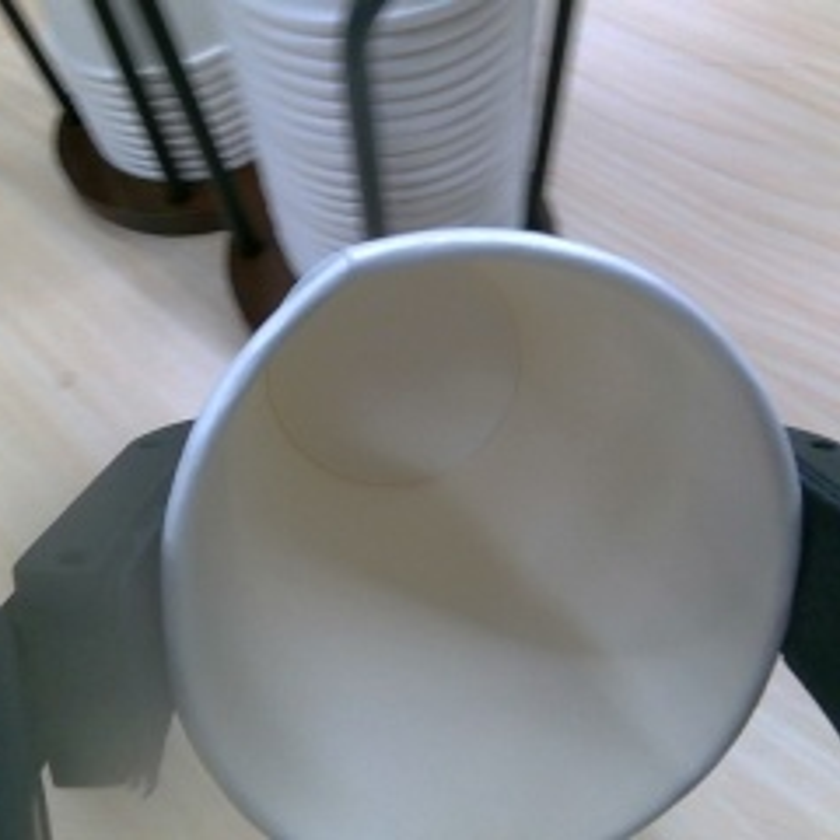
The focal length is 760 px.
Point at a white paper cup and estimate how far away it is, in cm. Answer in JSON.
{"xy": [477, 533], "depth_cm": 12.7}
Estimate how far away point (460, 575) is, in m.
0.119
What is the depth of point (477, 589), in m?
0.115
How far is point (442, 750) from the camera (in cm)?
9.0
